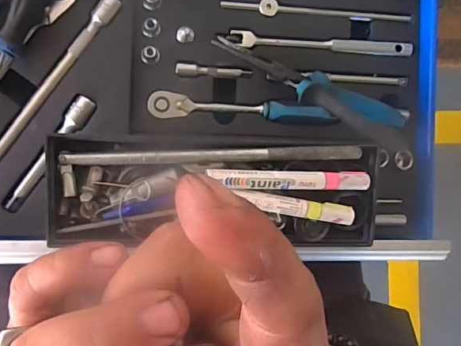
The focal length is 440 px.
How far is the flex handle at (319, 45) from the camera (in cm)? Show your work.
Edges: (225, 38), (413, 52)
Real span ~ 18.8 cm
Span in the image = sqrt((413 - 225)**2 + (52 - 38)**2) = 189 px
Depth = focal length * real span / span in the image = 440 * 18.8 / 189 = 43.8 cm
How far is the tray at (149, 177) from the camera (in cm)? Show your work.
Edges: (46, 190), (374, 190)
Real span ~ 28.4 cm
Span in the image = 374 - 46 = 328 px
Depth = focal length * real span / span in the image = 440 * 28.4 / 328 = 38.1 cm
